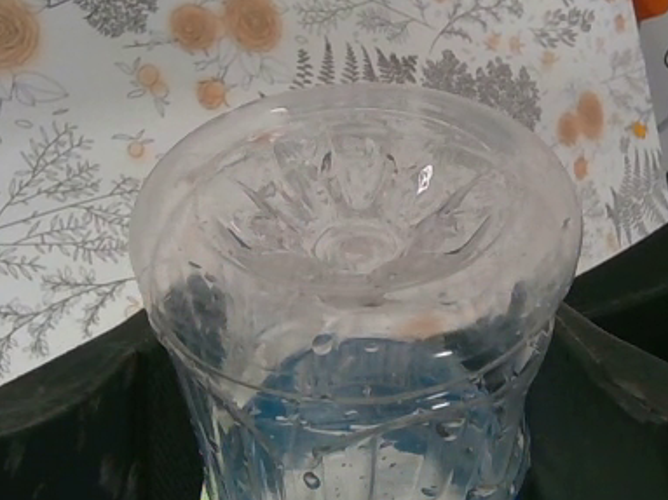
The surface at (42, 337) vs the surface at (241, 37): is the first one farther from the camera? Answer yes or no.
no
Taking 93 cm as the threshold, is the surface at (140, 91) beyond it from the camera? Answer yes or no.
no
Can you tell how far the surface at (253, 382) is from the camera? Answer in cm. Digits only.
10.4
